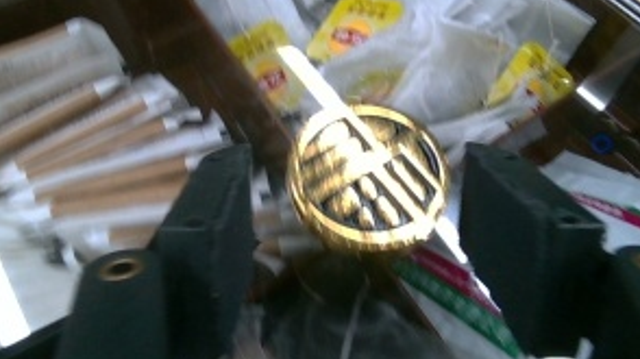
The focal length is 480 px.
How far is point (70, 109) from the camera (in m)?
0.154
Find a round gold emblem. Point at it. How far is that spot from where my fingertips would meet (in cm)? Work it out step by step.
Where the fingertips would meet: pixel (354, 173), depth ≈ 11.2 cm
Round gold emblem: pixel (366, 177), depth ≈ 9.6 cm
Forward = object depth - fingertip depth = 9.6 - 11.2 = -1.6 cm
Right of the fingertips ≈ 0.1 cm
Down from the fingertips ≈ 0.0 cm
Total distance = sqrt(forward^2 + right^2 + down^2) = sqrt((-1.6)^2 + 0.1^2 + 0.0^2) = 1.6 cm
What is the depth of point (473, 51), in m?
0.156
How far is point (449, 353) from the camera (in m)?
0.104
